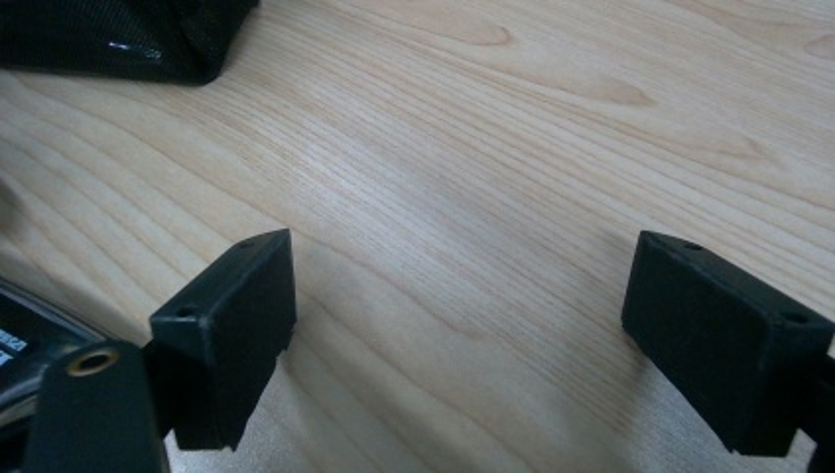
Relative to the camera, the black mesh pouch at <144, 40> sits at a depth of 0.129 metres.
